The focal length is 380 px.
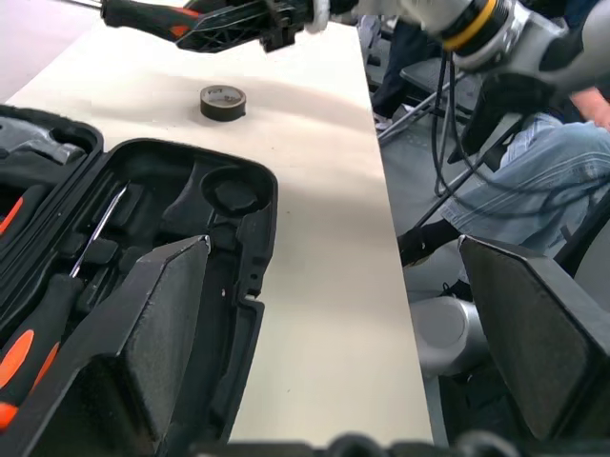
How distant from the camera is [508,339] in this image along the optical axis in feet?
0.261

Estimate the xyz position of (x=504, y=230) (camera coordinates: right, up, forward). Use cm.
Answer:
(46.9, -0.3, 88.0)

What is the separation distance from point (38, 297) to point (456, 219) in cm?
89.2

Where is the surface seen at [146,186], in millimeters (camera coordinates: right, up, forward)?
(-128, 36, 307)

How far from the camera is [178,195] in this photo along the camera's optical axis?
29.3 centimetres

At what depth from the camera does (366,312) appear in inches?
11.11

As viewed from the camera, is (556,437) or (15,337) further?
(15,337)

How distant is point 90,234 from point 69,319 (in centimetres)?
6.6

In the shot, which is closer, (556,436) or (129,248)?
(556,436)

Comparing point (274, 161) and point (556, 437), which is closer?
point (556, 437)

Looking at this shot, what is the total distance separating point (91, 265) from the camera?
23.9 centimetres

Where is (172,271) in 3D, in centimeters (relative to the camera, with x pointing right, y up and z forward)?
(-2.7, -0.9, 7.7)

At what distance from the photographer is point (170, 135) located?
0.351 m

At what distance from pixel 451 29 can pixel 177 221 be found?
26.8 cm

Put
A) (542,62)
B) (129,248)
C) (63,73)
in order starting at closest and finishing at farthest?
(129,248)
(542,62)
(63,73)

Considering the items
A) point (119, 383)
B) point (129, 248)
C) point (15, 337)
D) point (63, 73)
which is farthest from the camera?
point (63, 73)

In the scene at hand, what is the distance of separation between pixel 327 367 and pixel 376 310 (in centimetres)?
6.3

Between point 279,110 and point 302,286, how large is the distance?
0.765 feet

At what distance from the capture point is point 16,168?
0.274 metres

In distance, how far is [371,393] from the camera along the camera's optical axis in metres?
0.243

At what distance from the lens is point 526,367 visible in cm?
7.3

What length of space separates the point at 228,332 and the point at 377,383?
0.103 metres

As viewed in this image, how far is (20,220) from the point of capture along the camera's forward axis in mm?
240
